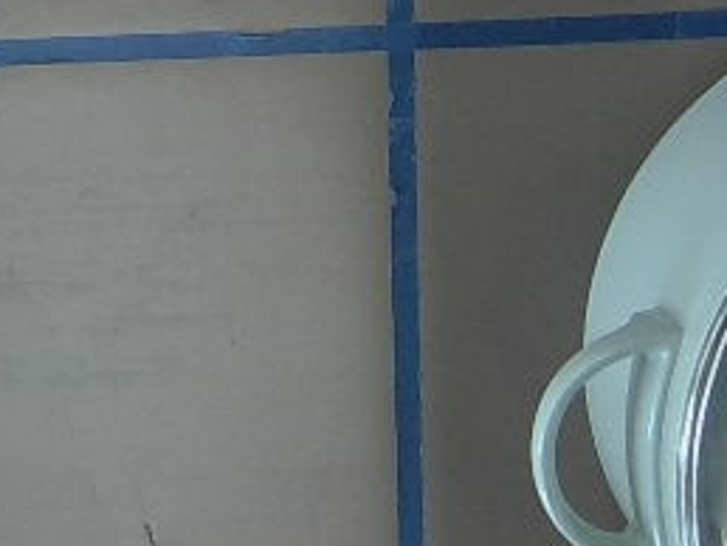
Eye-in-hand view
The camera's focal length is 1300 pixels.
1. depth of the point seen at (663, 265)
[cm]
Approx. 41.0 cm
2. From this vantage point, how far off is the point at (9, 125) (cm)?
Approx. 47.7 cm
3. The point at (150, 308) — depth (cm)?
Approx. 49.9 cm
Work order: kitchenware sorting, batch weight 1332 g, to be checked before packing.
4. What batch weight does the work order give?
1332 g
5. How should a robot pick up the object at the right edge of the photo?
Grip it firmly by its looped handle and lift slowly, keeping it level.
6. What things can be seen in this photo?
Pale handled container, pale round piece, blue tape
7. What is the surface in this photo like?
Flat, greyish-brown, with some marks
